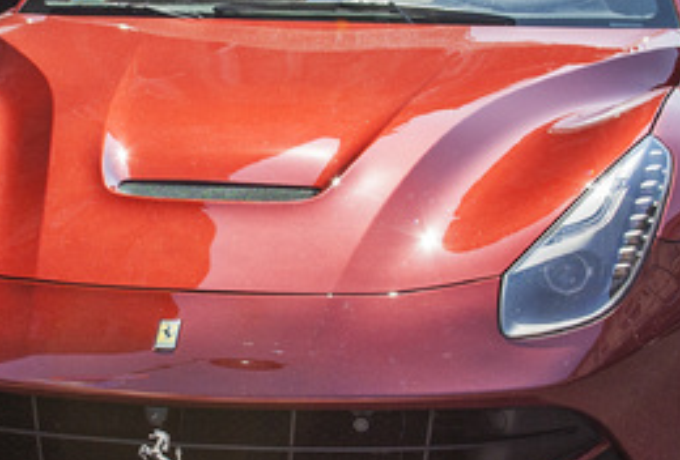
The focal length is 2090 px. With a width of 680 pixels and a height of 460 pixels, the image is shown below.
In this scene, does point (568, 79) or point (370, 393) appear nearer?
point (370, 393)

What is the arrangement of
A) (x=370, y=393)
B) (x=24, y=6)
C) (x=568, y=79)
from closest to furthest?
(x=370, y=393)
(x=568, y=79)
(x=24, y=6)

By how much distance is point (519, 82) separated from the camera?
14.2 feet

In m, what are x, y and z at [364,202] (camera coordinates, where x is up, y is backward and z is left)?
(0.05, -3.83, -0.05)

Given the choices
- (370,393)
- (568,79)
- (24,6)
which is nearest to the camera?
(370,393)

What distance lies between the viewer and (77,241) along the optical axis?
3.78 m

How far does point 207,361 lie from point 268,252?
256 mm

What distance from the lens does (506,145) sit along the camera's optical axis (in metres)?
4.02

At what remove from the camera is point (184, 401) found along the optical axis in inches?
139

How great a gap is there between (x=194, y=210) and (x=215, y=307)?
28 cm

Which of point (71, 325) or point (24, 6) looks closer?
point (71, 325)

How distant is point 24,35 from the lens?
486 cm

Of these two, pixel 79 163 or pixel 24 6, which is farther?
pixel 24 6

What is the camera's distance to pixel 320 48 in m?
4.65

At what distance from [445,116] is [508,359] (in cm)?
69

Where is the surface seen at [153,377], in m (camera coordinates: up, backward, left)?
(-0.25, -3.56, 0.32)

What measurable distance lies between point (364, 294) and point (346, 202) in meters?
0.26

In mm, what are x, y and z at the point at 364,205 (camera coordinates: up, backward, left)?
(45, -3816, -45)

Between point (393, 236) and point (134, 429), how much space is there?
0.58 meters

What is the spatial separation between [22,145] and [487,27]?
1240mm

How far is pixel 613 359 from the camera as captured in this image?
368 centimetres

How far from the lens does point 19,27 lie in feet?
16.3

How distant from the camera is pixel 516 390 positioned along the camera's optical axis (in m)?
3.58
